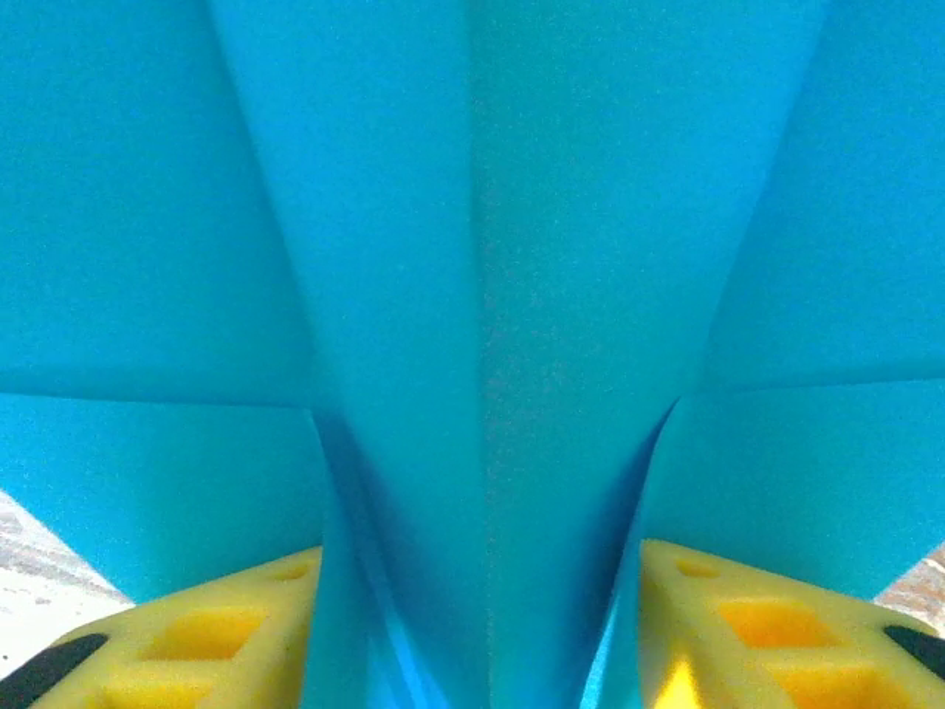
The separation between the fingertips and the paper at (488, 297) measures 5.3 cm.
